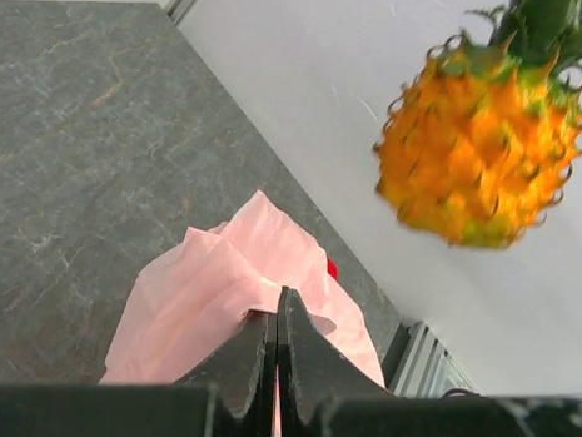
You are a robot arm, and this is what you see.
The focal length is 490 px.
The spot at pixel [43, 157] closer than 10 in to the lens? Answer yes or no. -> No
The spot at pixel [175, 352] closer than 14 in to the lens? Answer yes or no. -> Yes
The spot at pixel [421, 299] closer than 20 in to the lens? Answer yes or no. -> No
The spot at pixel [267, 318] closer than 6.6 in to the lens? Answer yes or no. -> Yes
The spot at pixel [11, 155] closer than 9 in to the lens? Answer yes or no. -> No
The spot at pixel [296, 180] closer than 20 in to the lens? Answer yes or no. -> No
